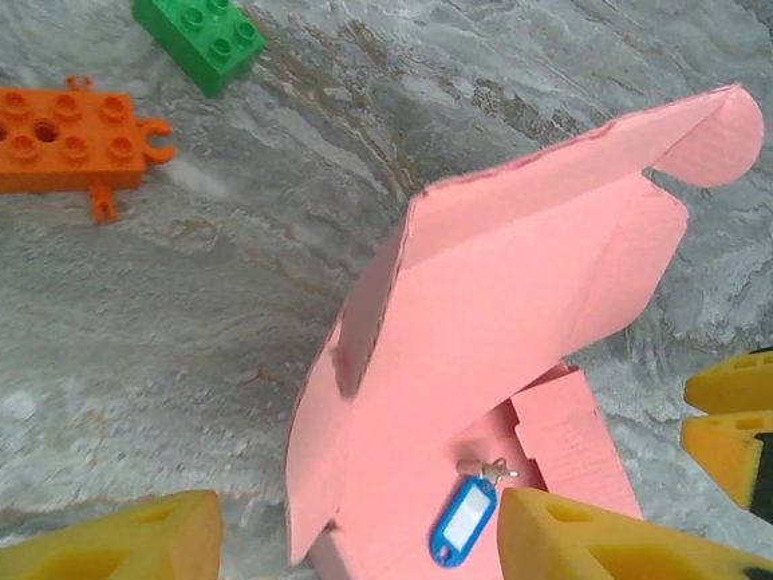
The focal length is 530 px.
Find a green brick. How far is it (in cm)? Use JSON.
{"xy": [208, 36], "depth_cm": 22.6}
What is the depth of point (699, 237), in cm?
43.1
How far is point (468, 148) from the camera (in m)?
0.318
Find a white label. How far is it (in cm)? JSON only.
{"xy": [476, 502], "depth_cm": 26.6}
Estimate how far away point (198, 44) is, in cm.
22.3
